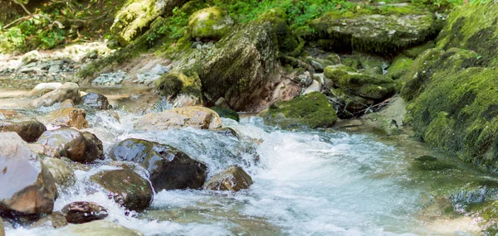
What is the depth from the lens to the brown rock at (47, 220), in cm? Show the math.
Edge pixels: (31, 225), (65, 218)
Real size across the line of sight: about 27.9 cm
Apparent size = sqrt((65 - 31)^2 + (225 - 218)^2) = 35 px
Focal length: about 460 px
Depth = focal length * real size / apparent size = 460 * 27.9 / 35 = 366.7 cm
